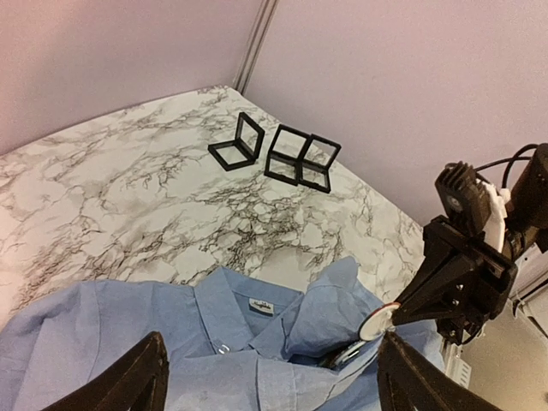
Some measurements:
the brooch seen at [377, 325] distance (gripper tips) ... 5.8 in
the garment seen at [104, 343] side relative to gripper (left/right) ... left
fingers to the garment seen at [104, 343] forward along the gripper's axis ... 3.7 in
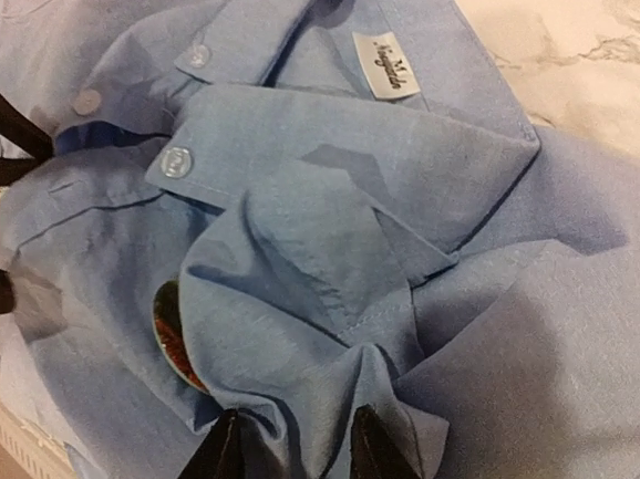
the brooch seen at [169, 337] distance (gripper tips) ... 1.7 in
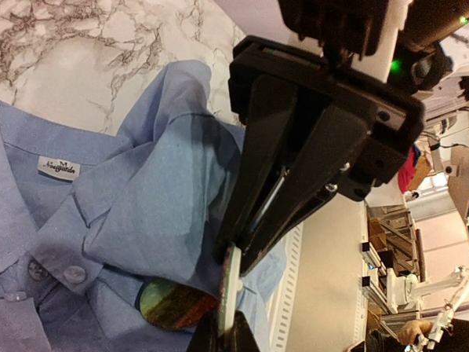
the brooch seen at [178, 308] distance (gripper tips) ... 0.9 in
